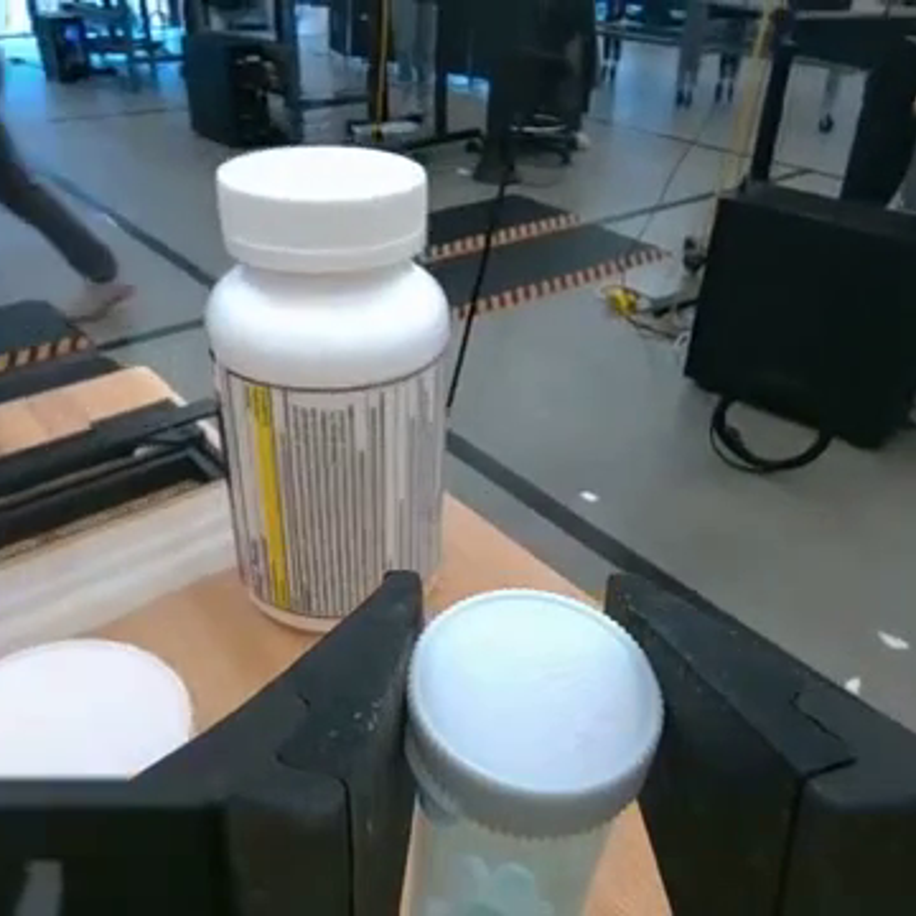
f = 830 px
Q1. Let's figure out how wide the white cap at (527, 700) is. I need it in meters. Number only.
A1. 0.025

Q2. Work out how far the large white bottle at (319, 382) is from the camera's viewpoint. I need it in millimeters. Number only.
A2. 207

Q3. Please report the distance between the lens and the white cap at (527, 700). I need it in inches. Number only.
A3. 3.2

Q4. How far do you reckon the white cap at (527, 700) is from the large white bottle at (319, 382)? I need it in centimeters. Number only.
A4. 13.8

